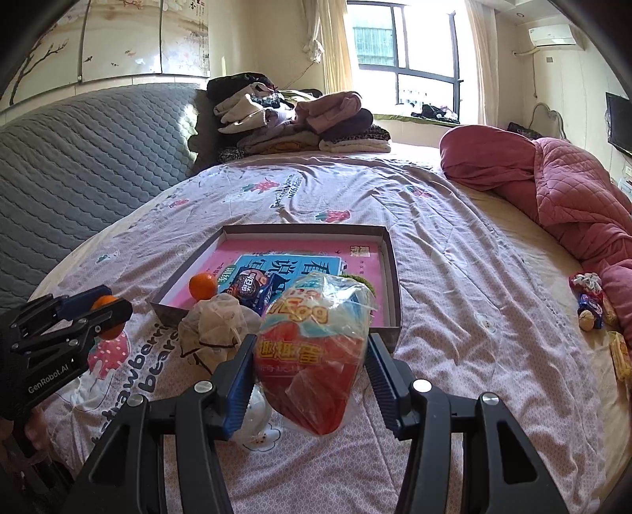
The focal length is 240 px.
[request] Distance of the snack bag at pixel 310,348 from the lens?
[reply] Around 8.7 centimetres.
[request] What's the minimum gripper opening that fits around the snack bag at pixel 310,348?
[reply] My estimate is 4.4 centimetres.
[request] Distance of the Oreo packet at pixel 253,286 from the lens?
[reply] Approximately 28.5 centimetres.
